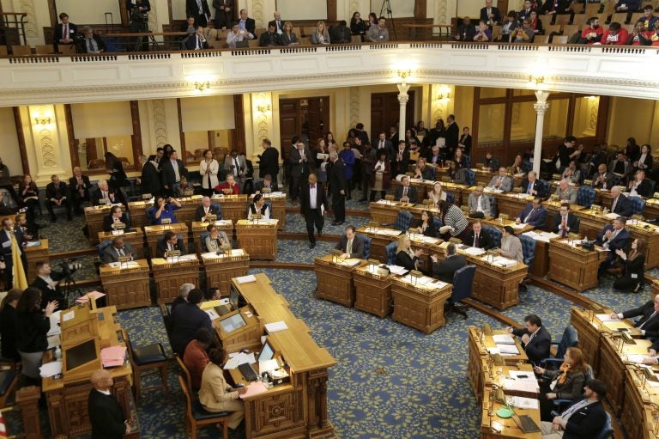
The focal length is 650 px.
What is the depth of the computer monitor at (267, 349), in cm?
800.0
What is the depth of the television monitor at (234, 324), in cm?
856.2
